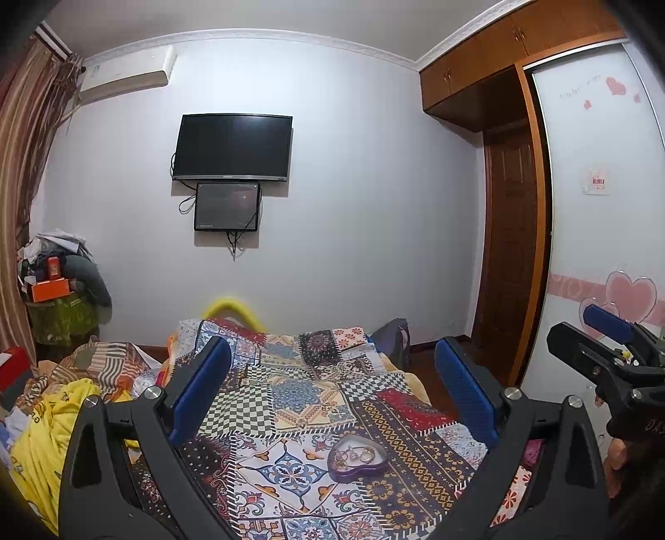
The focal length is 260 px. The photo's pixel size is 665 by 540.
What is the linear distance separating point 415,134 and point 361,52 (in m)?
0.855

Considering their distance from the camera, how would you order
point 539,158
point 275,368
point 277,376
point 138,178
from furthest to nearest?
point 138,178 > point 539,158 > point 275,368 > point 277,376

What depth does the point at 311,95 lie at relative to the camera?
1.494 meters

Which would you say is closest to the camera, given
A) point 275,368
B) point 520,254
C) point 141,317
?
point 275,368

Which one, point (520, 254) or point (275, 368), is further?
point (520, 254)

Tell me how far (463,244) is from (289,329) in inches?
63.32

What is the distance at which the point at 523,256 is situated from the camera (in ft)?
5.199

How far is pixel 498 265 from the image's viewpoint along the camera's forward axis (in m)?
1.844

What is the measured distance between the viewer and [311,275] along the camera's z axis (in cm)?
167.7

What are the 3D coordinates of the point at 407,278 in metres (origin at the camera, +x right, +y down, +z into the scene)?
(0.565, 0.082, 1.904)

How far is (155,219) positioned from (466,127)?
2.600 meters

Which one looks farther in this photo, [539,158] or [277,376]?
[539,158]

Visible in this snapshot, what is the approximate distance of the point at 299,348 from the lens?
38.19 inches

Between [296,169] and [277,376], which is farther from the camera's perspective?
[296,169]

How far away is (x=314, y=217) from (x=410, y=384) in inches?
47.19

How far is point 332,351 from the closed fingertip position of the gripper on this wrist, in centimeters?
85.4

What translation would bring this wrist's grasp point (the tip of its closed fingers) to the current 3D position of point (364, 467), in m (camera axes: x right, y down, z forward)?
(0.049, 0.283, 0.182)

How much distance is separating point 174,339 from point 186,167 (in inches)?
41.41

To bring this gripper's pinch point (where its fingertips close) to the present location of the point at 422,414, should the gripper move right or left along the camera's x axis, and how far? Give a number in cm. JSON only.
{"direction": "right", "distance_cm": 19.6}

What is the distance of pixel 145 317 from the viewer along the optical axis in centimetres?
135.7

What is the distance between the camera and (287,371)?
753 mm

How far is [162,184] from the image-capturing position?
129.2 centimetres

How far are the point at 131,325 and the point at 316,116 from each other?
1923mm

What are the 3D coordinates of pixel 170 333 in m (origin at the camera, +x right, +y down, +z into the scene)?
(-1.095, 0.441, 1.425)

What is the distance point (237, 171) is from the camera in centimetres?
137.2

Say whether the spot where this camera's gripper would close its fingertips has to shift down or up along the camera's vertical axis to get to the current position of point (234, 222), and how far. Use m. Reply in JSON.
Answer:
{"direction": "up", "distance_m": 0.299}

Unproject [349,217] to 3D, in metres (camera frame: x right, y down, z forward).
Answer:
(0.105, -0.338, 1.696)
